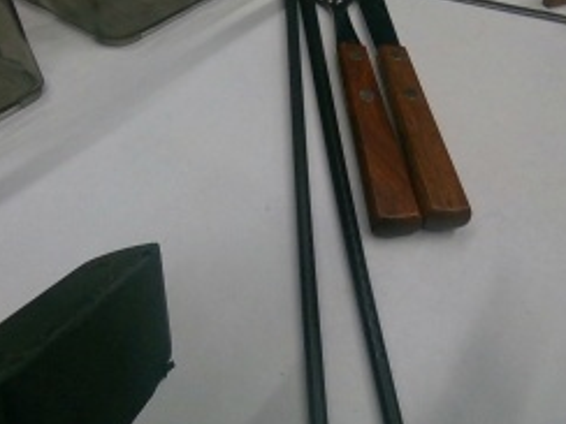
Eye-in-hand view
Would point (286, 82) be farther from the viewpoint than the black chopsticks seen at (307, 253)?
yep
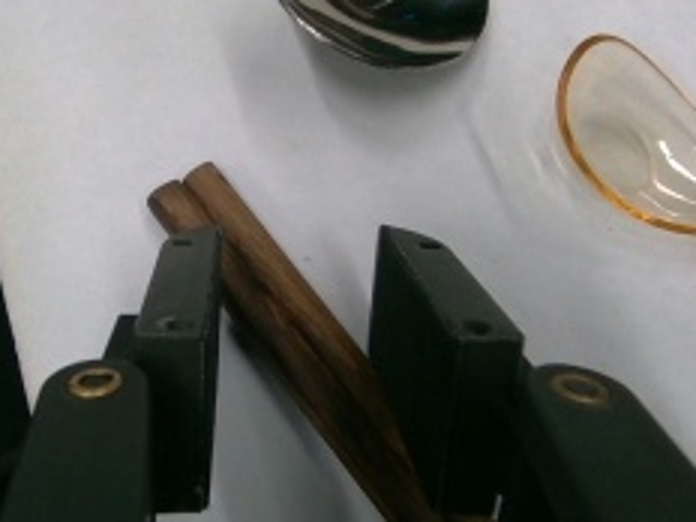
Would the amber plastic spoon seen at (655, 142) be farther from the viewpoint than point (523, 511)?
yep
